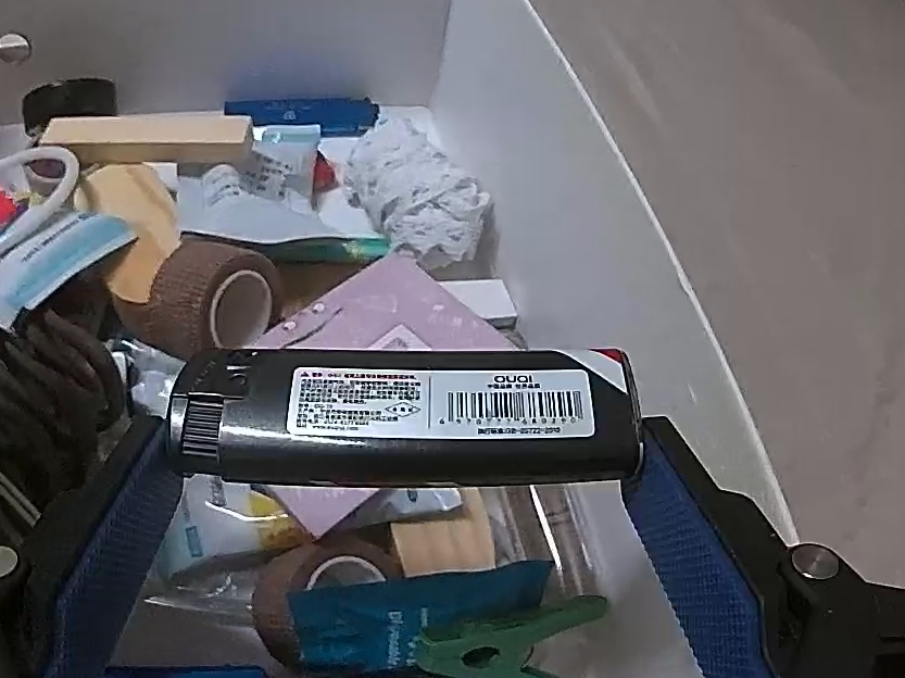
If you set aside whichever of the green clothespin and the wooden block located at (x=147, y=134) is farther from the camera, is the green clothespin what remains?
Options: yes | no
yes
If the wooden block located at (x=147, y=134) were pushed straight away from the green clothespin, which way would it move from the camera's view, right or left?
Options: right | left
left
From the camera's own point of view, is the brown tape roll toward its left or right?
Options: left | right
left
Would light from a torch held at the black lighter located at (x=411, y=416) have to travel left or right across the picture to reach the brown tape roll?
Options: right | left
left
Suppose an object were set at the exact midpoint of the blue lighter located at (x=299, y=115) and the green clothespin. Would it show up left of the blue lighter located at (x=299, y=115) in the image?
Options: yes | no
no
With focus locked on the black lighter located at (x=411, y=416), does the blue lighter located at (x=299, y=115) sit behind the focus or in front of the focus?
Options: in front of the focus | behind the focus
behind the focus
